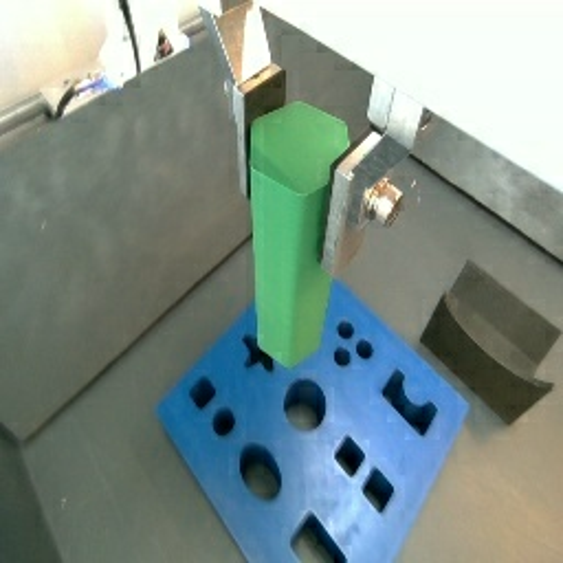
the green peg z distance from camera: 130 millimeters
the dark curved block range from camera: 447 millimeters
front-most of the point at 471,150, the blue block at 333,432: the blue block at 333,432
